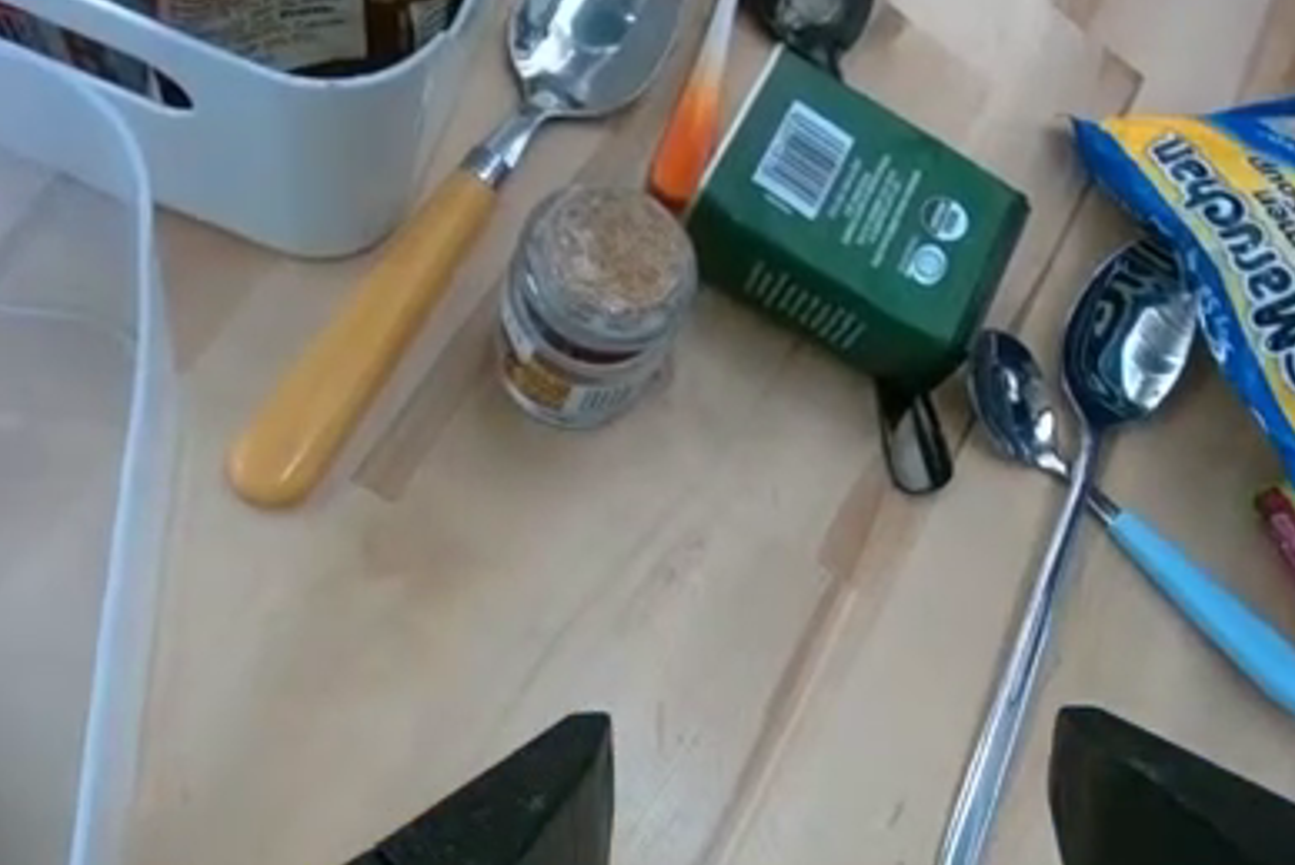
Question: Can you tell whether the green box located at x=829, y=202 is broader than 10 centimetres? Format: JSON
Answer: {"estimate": false}

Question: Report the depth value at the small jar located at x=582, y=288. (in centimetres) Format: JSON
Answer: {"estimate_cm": 22.4}

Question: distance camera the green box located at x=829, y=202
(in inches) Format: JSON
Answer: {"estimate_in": 10.9}

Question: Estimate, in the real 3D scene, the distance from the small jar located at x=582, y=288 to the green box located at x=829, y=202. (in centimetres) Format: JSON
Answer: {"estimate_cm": 8.5}

